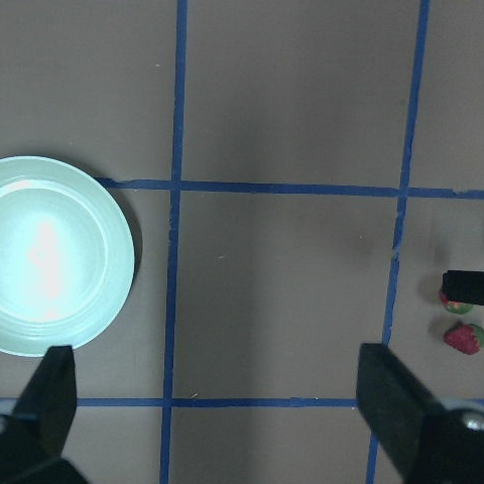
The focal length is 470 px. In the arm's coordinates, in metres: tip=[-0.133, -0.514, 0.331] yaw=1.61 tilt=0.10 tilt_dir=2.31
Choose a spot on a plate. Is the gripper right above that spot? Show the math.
Plate: pixel (30, 257)
Where the gripper would land: (175, 234)
Gap right in the picture ≈ -0.145 m
Gap up in the picture ≈ -0.018 m
Picture right, in the arm's axes = (cos(yaw), sin(yaw)) = (cos(1.61), sin(1.61)) = (-0.039, 0.999)
Picture up, in the arm's axes = (-sin(yaw), cos(yaw)) = (-0.999, -0.039)
Move = gap right × picture right + gap up × picture up = -0.145 × (-0.039, 0.999) + (-0.018) × (-0.999, -0.039) = (0.024, -0.144) m
New position = tip + move = (-0.133, -0.514) + (0.024, -0.144) = (-0.109, -0.658) m
Distance to move = √(0.024² + (-0.144)²) = 0.146 m
Lined up (within 0.02 m)? 0.146 ≥ 0.02, so no
